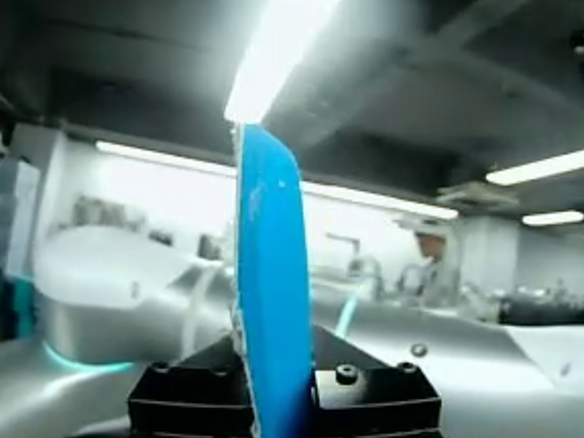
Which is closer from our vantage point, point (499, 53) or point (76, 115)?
point (499, 53)

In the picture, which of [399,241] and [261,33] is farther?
[399,241]

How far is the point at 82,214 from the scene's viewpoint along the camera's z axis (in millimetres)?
5254

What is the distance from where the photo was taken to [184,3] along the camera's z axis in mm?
2790

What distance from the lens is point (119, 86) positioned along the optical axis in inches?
178.28

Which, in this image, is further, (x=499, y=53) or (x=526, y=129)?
(x=526, y=129)

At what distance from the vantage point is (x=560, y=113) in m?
3.19

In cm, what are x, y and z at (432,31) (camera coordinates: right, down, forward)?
(86.2, -111.6, 233.5)

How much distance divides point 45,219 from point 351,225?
4084 millimetres

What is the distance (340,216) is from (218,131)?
6.190 ft

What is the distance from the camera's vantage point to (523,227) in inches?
225.63

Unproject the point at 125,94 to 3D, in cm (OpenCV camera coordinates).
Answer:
(-204.2, -148.5, 482.0)

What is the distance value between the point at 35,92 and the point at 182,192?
7.783ft

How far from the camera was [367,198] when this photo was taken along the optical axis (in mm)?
5509

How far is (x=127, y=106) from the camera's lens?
492.3 cm

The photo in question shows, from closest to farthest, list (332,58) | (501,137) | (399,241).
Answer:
(332,58) → (501,137) → (399,241)

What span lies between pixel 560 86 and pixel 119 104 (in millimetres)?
4771

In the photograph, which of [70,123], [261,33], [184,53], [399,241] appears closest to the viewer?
[261,33]

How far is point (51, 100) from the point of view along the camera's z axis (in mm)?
4782

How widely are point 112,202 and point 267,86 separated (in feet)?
11.02

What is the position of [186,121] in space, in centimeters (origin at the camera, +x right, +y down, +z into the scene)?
(-128.9, -117.6, 503.5)

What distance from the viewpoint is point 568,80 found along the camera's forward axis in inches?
105.89

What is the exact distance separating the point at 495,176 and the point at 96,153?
4.93 m
